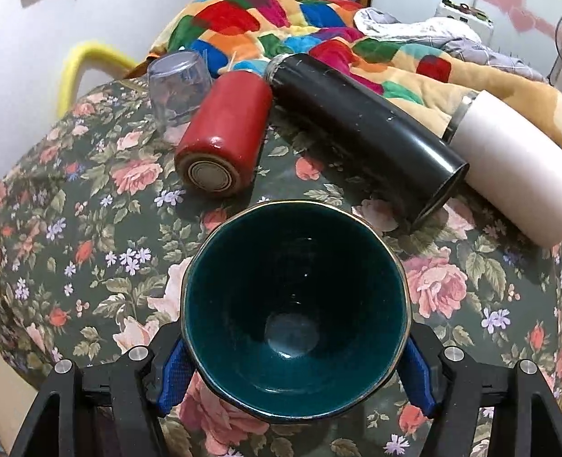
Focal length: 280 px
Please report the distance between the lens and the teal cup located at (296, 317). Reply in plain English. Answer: The range from the camera to the teal cup located at (296, 317) is 13.1 cm.
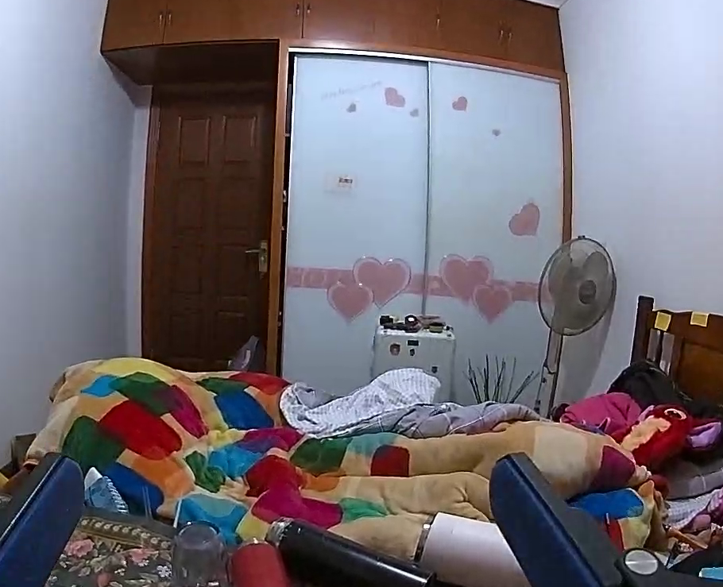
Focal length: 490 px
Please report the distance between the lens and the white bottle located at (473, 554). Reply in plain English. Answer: The range from the camera to the white bottle located at (473, 554) is 47.5 cm.
